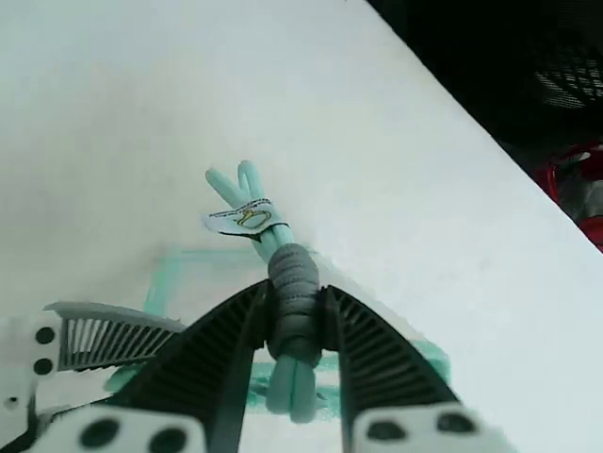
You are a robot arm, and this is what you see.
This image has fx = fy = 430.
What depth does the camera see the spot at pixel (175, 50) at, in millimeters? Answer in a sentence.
The camera is separated from the spot at pixel (175, 50) by 361 millimeters.
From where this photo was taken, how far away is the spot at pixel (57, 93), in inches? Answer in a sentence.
Along the camera's viewing axis, the spot at pixel (57, 93) is 13.0 inches out.
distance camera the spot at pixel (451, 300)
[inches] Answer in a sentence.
The camera sees the spot at pixel (451, 300) at a depth of 13.8 inches.
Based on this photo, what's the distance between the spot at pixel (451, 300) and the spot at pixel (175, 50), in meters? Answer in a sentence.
The distance of the spot at pixel (451, 300) from the spot at pixel (175, 50) is about 0.309 meters.
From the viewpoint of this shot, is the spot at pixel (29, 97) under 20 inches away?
yes
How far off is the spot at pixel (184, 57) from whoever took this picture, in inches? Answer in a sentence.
In this image, the depth of the spot at pixel (184, 57) is roughly 14.2 inches.
